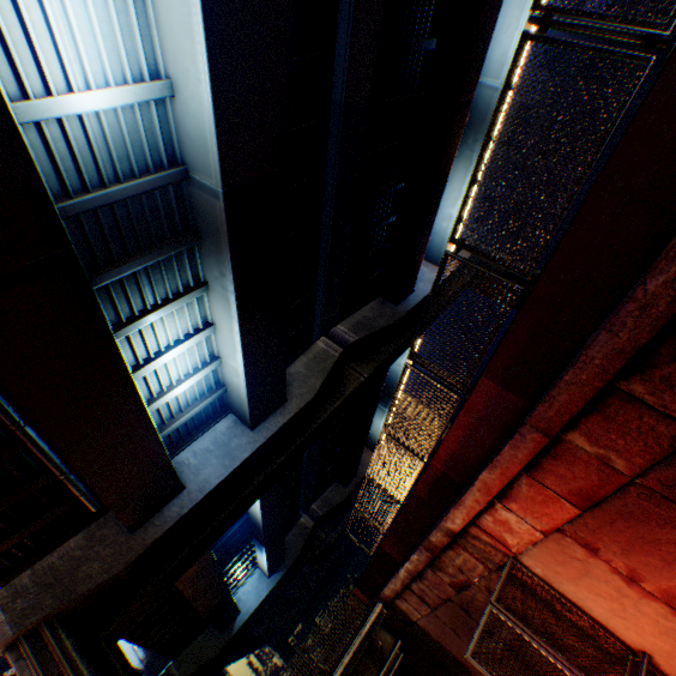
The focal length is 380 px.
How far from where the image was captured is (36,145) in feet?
22.4

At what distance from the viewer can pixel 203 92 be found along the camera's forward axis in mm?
7373

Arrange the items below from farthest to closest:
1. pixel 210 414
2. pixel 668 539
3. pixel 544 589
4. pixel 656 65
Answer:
1. pixel 656 65
2. pixel 210 414
3. pixel 544 589
4. pixel 668 539

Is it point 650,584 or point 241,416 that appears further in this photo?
point 241,416

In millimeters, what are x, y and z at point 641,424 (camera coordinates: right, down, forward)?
(3700, 1064, 4804)

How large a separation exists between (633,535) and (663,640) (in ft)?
8.18

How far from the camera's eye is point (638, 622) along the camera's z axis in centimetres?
673

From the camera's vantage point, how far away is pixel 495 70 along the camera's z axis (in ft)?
59.6

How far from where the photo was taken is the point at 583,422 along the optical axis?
17.4 feet

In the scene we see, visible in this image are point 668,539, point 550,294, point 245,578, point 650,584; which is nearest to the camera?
point 550,294

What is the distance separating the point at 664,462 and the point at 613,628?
454 cm

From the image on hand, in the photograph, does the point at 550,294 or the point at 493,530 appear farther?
the point at 493,530

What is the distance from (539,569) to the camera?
7.68 meters

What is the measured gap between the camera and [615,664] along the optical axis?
7733mm

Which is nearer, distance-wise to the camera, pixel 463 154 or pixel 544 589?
pixel 544 589

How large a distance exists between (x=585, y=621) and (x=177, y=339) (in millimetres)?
12162

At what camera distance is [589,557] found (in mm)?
6668

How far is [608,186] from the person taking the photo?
3.94 m

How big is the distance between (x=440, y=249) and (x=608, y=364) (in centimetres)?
2172

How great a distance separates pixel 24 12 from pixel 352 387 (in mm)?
17122

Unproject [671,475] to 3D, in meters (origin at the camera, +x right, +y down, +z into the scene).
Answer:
(4.16, 1.72, 4.93)

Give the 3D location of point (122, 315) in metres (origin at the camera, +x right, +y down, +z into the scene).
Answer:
(-5.74, -0.59, 10.01)

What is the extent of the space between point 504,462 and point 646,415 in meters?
2.28
